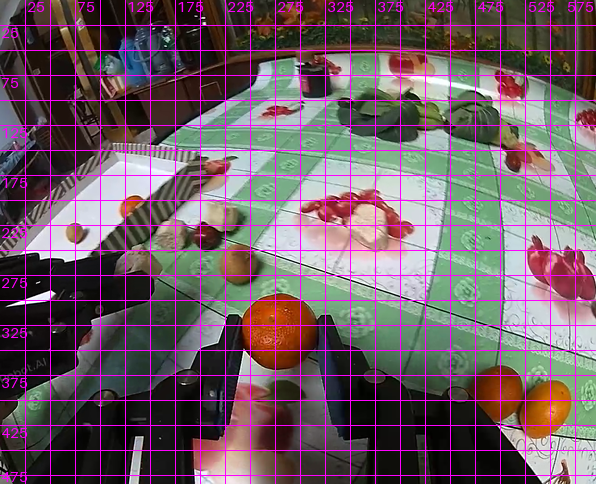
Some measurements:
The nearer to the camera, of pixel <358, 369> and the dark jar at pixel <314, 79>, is pixel <358, 369>.
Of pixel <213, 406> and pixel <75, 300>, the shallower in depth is pixel <213, 406>.
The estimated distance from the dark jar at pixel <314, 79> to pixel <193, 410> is 0.507 meters.
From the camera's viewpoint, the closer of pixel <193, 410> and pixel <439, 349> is pixel <193, 410>.
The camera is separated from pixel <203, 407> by 0.067 meters.
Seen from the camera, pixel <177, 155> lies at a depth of 0.310 meters.
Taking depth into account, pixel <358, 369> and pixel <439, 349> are 0.095 meters apart.
